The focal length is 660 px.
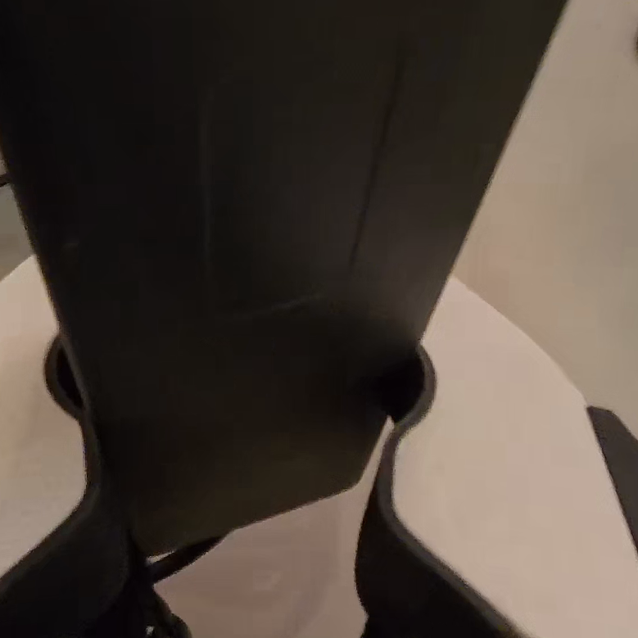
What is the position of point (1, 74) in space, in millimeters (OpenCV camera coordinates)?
(-24, -18, 46)

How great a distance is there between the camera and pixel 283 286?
0.244 feet

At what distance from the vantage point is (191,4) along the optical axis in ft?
0.154

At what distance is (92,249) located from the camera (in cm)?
6.1

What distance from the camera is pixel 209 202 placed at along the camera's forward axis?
61 millimetres

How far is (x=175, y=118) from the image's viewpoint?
53 mm

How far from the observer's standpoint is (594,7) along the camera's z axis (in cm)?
34.2

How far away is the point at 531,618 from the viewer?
0.067m

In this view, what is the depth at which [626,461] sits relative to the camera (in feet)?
0.282

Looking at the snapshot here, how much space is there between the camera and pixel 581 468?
3.32 inches

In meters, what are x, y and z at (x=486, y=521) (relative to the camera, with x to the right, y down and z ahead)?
(0.017, 0.022, 0.076)
